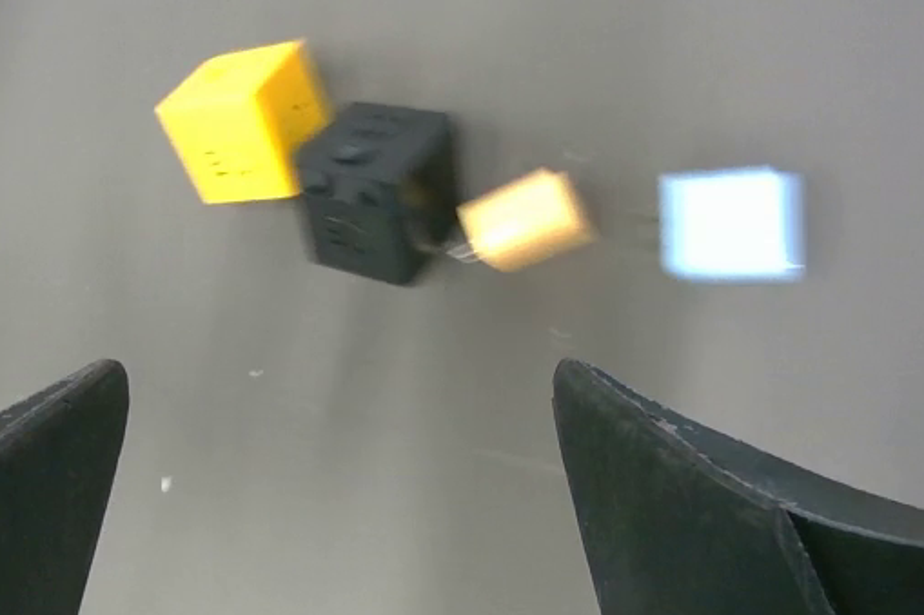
Which way should the gripper drift, left or right, to bump into the yellow cube socket at (238, 118)?
(A) left
(B) right
A
Splitting the image with a vertical line between the yellow cube socket at (238, 118) and the black cube socket at (380, 185), is the yellow cube socket at (238, 118) in the right or left part?
(A) left
(B) right
A
